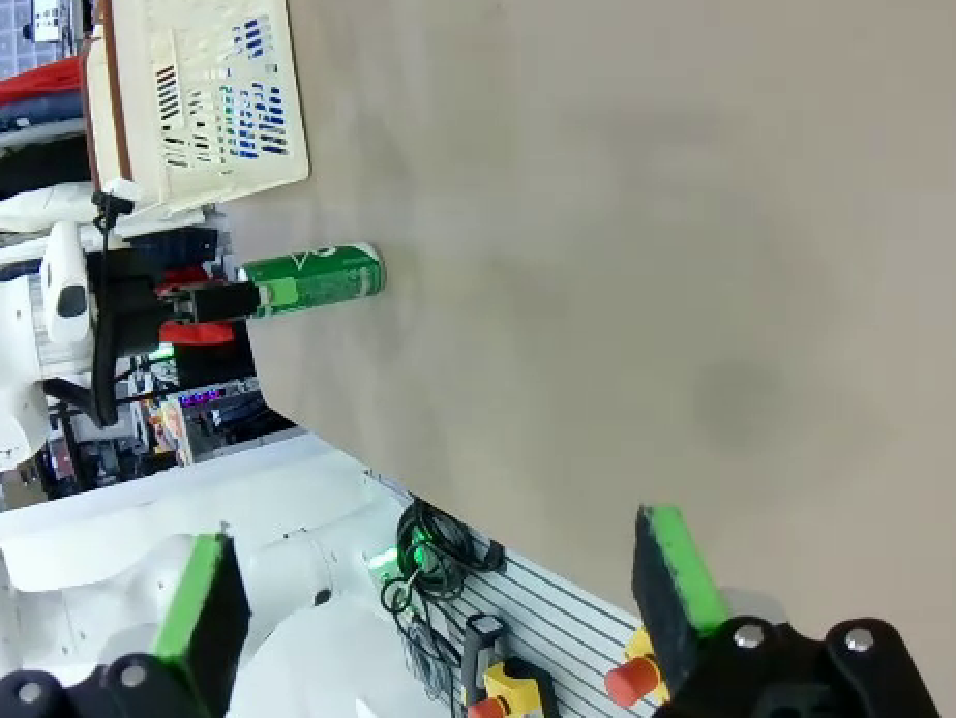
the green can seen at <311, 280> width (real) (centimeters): 4.9
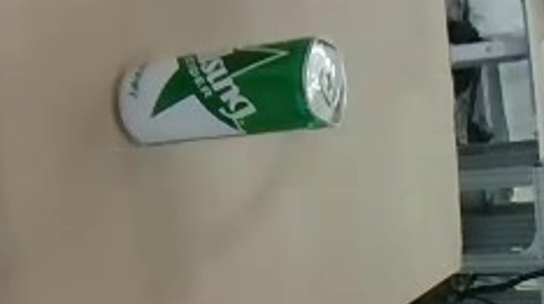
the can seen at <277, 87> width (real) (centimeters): 4.7
